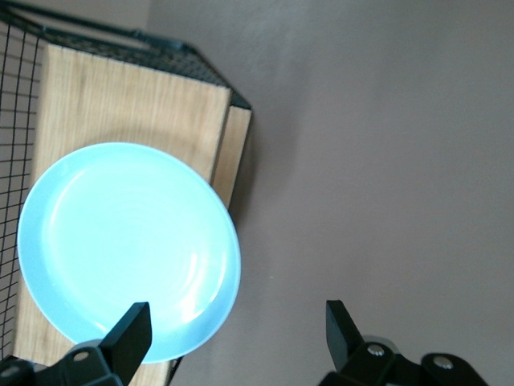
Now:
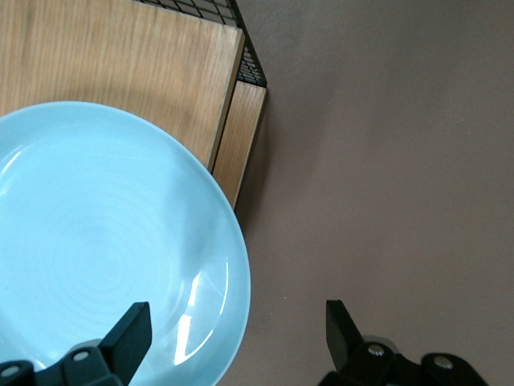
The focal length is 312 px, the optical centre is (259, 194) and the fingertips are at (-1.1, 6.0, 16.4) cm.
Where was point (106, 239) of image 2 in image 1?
[138, 233]
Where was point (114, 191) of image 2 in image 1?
[143, 200]
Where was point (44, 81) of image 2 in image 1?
[93, 125]
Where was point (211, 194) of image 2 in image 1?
[212, 201]
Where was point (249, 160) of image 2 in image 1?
[239, 167]
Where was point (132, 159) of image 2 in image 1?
[155, 178]
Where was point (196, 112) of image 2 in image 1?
[199, 145]
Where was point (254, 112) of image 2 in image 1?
[242, 130]
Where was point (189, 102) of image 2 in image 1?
[195, 138]
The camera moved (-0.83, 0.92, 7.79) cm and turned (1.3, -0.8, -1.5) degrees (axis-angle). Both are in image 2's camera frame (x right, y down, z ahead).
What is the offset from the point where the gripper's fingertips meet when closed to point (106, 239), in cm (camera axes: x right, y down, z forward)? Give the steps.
Match in image 1: (138, 233)
Lens distortion: small
Without the rotation = (138, 233) rotated by (-1.3, 0.8, 1.5) degrees = (142, 237)
Parallax in x = 142 - 106 = 36 px
Pixels from centre = 142 - 259 = -117 px
Depth = (focal length * move right - pixels from centre * move ahead) / parallax = (312 * (-0.83) - (-117) * 7.79) / 36 = (-258.96 - (-911.43)) / 36 = 652.47 / 36 = 18.1 cm
Right of the camera = (x - centre x) * depth / focal length = (106 - 259) * 18.1 / 312 = -8.9 cm
Down from the camera = (y - centre y) * depth / focal length = (239 - 194) * 18.1 / 312 = 2.6 cm
Offset = (right, down, depth) - fingertips = (-8.9, 2.6, 18.1) - (-1.1, 6.0, 16.4) = (-7.8, -3.4, 1.7) cm
Between the fingers? no
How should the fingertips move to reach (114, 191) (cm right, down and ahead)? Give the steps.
Match in image 1: (143, 200)
Lens distortion: small
Without the rotation = (143, 200) rotated by (-1.3, 0.8, 1.5) degrees = (148, 204)
Parallax in x = 148 - 114 = 34 px
Pixels from centre = 148 - 259 = -111 px
Depth = (focal length * move right - pixels from centre * move ahead) / parallax = (312 * (-0.83) - (-111) * 7.79) / 34 = (-258.96 - (-864.69)) / 34 = 605.73 / 34 = 17.8 cm
Right of the camera = (x - centre x) * depth / focal length = (114 - 259) * 17.8 / 312 = -8.3 cm
Down from the camera = (y - centre y) * depth / focal length = (191 - 194) * 17.8 / 312 = -0.2 cm
Offset = (right, down, depth) - fingertips = (-8.3, -0.2, 17.8) - (-1.1, 6.0, 16.4) = (-7.2, -6.2, 1.4) cm
Between the fingers? no
